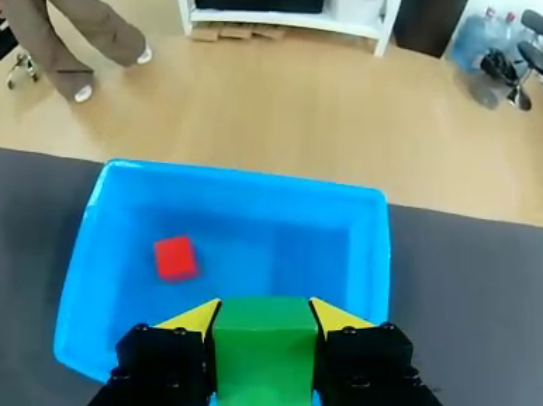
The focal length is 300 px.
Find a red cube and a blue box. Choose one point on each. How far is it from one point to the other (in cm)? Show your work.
Red cube: at (175, 259), depth ~ 22.4 cm
Blue box: at (124, 235), depth ~ 24.5 cm
Difference in the image plane ~ 5.9 cm
Depth difference = 24.5 - 22.4 = 2.1 cm
Total distance = sqrt(difference in the image plane**2 + depth difference**2) = sqrt(5.9**2 + 2.1**2) = 6.3 cm
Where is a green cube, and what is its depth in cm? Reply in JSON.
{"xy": [260, 351], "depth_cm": 8.5}
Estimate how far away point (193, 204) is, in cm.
24.8
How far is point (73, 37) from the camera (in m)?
1.592
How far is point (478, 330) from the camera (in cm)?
22.8
